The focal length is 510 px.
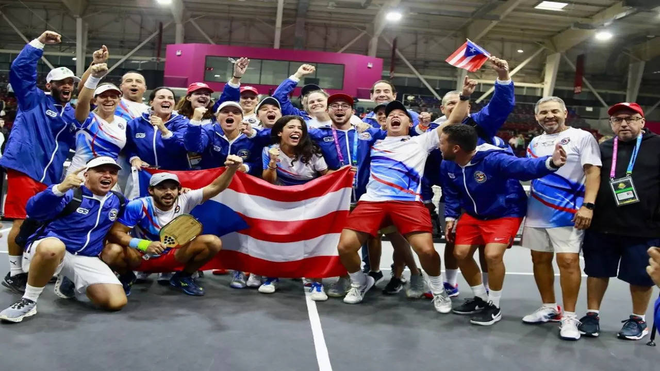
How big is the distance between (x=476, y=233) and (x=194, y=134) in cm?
257

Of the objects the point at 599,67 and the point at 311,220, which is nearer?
the point at 311,220

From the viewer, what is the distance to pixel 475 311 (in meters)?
4.28

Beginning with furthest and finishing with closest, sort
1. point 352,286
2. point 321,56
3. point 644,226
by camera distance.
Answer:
point 321,56, point 352,286, point 644,226

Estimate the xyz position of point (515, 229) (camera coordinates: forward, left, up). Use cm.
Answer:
(419, -153, -36)

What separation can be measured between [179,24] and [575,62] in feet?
57.7

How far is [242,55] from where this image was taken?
20.0 meters

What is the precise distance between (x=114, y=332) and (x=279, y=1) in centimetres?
1701

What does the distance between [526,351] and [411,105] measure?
184 inches

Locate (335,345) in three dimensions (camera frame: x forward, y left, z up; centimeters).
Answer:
(339, -4, -106)

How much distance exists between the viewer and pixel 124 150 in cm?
487

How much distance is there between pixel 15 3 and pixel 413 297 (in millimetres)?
23754

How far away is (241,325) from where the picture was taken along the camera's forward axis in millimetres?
3691

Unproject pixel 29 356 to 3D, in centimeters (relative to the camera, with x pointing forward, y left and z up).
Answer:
(294, 173, -98)

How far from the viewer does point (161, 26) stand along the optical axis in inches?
868

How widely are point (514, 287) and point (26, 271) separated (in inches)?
181

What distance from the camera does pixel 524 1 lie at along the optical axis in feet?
60.9

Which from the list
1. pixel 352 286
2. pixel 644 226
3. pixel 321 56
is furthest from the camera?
pixel 321 56

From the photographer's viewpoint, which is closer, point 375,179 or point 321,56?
point 375,179

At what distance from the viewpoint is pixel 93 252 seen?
13.3ft

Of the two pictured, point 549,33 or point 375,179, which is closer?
point 375,179

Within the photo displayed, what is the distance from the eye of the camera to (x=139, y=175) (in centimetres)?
474

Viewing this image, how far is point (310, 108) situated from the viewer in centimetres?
503
